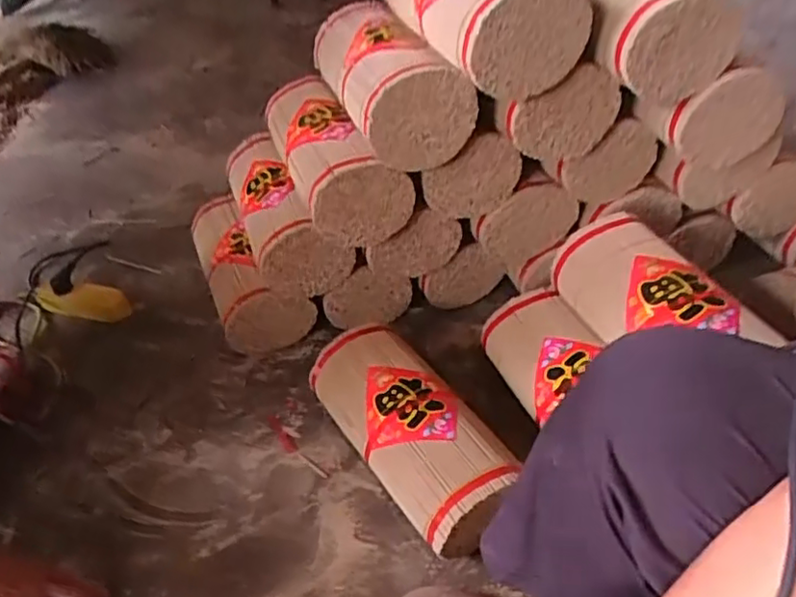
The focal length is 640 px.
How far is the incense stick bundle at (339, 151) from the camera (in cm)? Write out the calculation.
Endpoints: (269, 98), (392, 236)
Real size ~ 27.2 cm
Size in pixels = sqrt((392 - 269)**2 + (236 - 98)**2) = 185 px
Distance from the camera = focal length * real size / size in pixels = 640 * 27.2 / 185 = 94.1 cm
